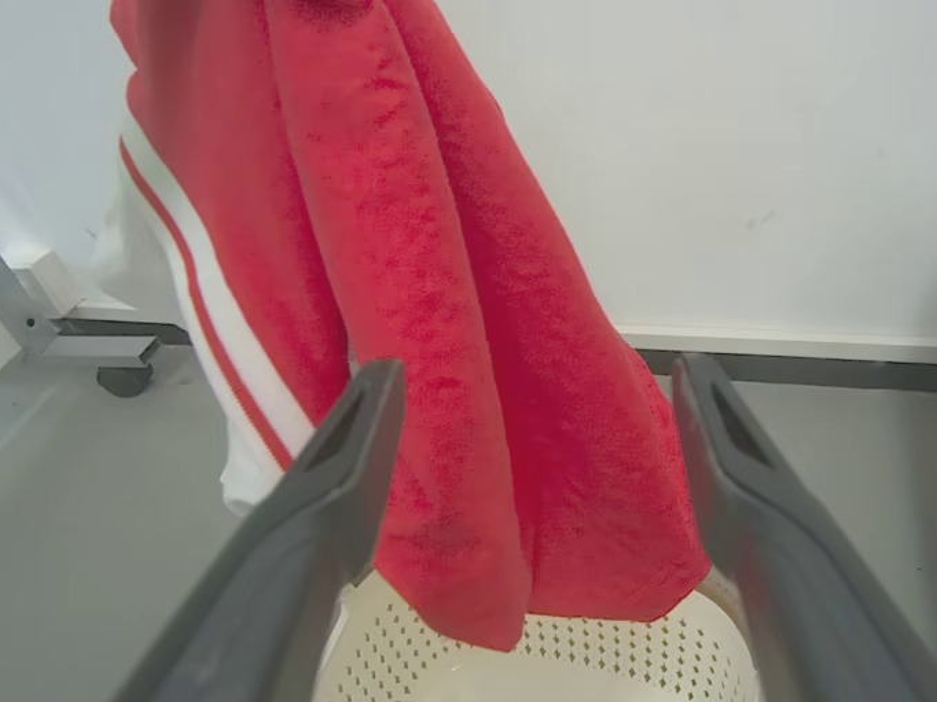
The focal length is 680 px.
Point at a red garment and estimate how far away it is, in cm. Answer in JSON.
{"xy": [351, 206], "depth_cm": 16.3}
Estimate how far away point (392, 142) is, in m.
0.162
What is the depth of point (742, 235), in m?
0.658
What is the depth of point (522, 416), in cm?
18.0
